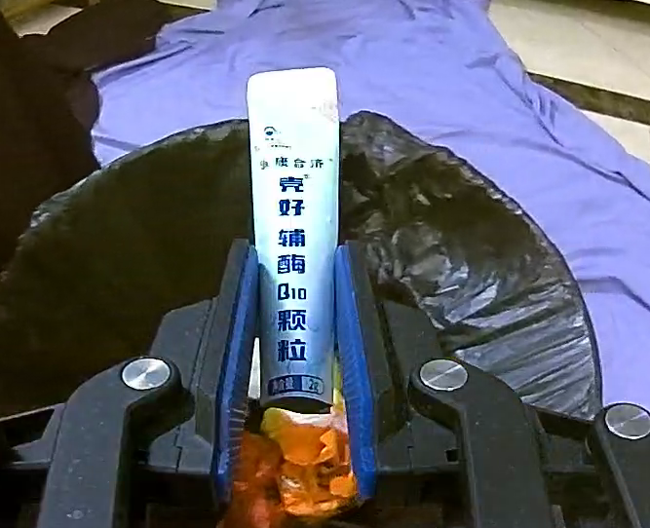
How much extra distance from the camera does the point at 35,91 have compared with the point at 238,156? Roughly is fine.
98 mm
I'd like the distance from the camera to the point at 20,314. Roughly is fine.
243 mm
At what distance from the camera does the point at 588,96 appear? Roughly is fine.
1208 mm
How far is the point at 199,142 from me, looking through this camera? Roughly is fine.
314 mm
